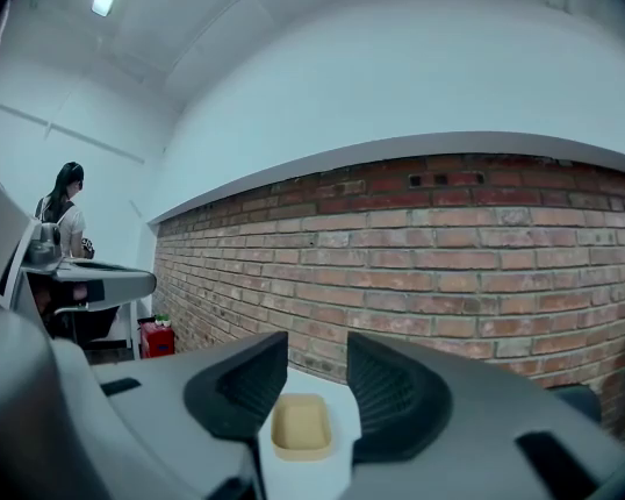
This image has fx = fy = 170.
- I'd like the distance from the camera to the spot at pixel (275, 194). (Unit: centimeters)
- 70.9 centimeters
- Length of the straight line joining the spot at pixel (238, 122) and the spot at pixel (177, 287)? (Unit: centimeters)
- 116.6 centimeters
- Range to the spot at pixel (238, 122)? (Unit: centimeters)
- 72.8 centimeters
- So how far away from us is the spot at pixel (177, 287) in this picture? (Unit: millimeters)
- 1102 millimeters
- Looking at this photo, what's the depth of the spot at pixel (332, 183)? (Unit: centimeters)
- 58.2 centimeters
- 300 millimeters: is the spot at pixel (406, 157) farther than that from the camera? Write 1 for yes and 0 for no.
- 1
